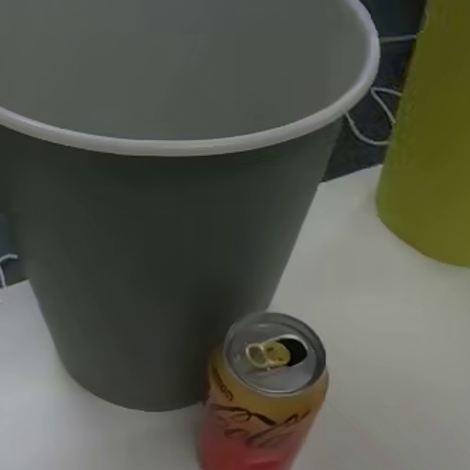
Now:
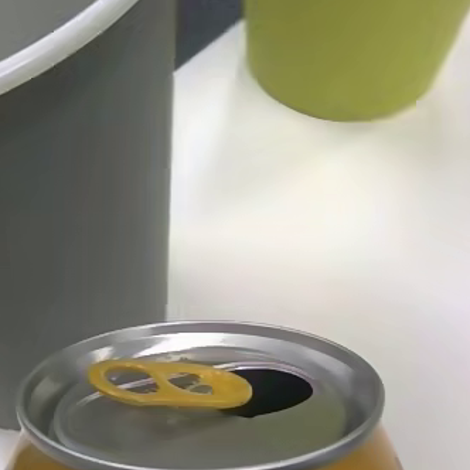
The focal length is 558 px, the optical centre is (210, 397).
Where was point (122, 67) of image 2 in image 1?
[298, 160]
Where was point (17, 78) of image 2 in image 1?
[242, 147]
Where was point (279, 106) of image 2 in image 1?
[392, 234]
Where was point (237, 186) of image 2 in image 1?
[339, 281]
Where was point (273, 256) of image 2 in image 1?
[352, 342]
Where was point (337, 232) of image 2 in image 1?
[409, 340]
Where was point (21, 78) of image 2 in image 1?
[244, 148]
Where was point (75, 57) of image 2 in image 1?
[276, 146]
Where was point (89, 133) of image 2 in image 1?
[264, 193]
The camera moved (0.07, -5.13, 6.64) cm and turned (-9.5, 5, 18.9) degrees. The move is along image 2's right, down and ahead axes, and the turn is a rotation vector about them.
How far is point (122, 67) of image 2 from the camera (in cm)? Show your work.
Match in image 1: (298, 160)
Lens distortion: small
Without the rotation = (298, 160) rotated by (9.5, -5, -18.9) degrees = (151, 35)
Shift in y = 35 - 67 = -32 px
Pixels from centre = 35 - 397 = -362 px
Depth = (focal length × move down - pixels from centre × move ahead) / shift = (558 × (-5.13) - (-362) × 6.64) / (-32) = (-2862.54 - (-2403.68)) / (-32) = -458.86 / (-32) = 14.3 cm
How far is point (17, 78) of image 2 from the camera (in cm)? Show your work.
Match in image 1: (242, 147)
Lens distortion: small
Without the rotation = (242, 147) rotated by (9.5, -5, -18.9) degrees = (87, 38)
Shift in x = 87 - 17 = 70 px
Pixels from centre = 87 - 210 = -123 px
Depth = (focal length × move right - pixels from centre × move ahead) / shift = (558 × 0.07 - (-123) × 6.64) / 70 = (39.06 - (-816.72)) / 70 = 855.78 / 70 = 12.2 cm
